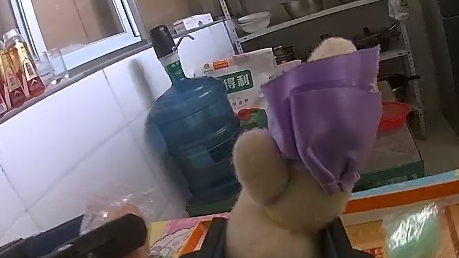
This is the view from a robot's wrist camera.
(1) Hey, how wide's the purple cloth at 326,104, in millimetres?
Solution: roughly 35 mm
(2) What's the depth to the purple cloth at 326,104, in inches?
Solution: Maybe 3.6 in.
